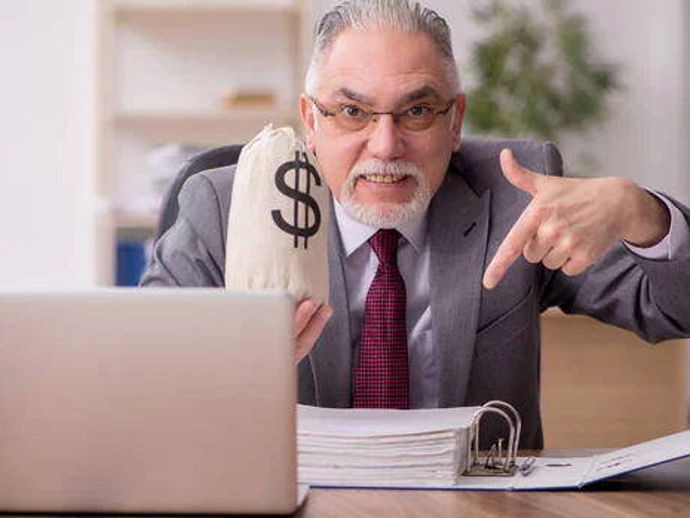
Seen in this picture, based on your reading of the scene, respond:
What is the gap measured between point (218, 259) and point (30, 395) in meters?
0.79

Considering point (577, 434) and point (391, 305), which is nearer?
point (391, 305)

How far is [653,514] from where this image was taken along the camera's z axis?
1187 millimetres

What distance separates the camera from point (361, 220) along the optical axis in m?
1.92

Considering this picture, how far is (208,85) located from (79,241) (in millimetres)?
824

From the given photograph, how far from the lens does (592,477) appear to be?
1.31m

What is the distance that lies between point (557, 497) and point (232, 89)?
326 cm

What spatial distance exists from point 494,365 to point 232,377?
0.90 metres

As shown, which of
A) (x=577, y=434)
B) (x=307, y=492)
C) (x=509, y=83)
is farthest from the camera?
(x=509, y=83)

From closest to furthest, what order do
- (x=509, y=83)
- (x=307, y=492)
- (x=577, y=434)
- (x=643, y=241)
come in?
1. (x=307, y=492)
2. (x=643, y=241)
3. (x=577, y=434)
4. (x=509, y=83)

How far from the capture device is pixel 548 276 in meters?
2.05

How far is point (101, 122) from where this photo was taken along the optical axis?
4.29 m

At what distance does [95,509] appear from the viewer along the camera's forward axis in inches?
44.9

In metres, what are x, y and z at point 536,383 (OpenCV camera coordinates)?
(0.33, 0.22, 2.02)

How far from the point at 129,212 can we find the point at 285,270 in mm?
3060

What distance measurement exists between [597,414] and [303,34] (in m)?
1.89

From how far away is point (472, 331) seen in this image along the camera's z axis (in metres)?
1.87

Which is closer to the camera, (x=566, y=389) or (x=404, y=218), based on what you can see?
(x=404, y=218)

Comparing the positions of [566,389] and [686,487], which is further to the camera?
[566,389]

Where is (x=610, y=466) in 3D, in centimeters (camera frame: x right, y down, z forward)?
(31, 24, 135)

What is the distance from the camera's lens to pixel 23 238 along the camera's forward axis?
15.1 ft

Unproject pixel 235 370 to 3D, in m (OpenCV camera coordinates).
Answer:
(-0.11, 0.11, 1.10)

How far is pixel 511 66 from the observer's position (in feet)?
15.0
